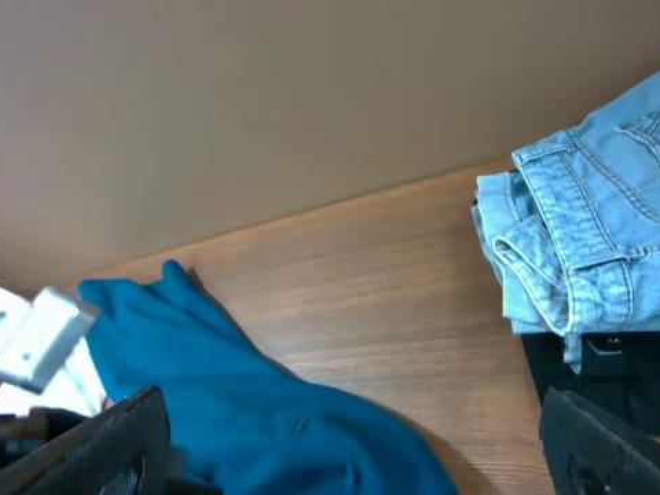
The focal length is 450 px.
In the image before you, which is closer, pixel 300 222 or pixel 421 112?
pixel 421 112

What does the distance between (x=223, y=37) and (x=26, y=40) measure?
21.1cm

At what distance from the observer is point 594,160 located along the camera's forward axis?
382 mm

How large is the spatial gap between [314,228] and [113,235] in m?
0.381

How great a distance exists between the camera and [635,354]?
31.1 cm

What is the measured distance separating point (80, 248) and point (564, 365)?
81.2 cm

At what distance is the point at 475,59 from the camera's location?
17.24 inches

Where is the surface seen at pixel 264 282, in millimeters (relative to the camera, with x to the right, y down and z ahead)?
(-89, 49, 628)

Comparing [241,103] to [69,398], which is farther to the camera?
[69,398]

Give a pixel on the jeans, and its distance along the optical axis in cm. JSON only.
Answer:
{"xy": [657, 194], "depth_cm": 33.4}

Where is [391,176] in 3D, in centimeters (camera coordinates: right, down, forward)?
(8.3, -9.5, 59.3)

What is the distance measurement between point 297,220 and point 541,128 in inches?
13.92

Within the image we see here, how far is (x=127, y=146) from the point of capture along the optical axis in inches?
23.67

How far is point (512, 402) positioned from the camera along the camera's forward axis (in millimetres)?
371

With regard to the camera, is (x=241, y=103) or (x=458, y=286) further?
(x=241, y=103)

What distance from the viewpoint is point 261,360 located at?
1.714 ft

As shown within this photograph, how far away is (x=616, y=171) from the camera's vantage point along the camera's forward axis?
1.193 feet

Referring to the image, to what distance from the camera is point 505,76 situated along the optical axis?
448 millimetres
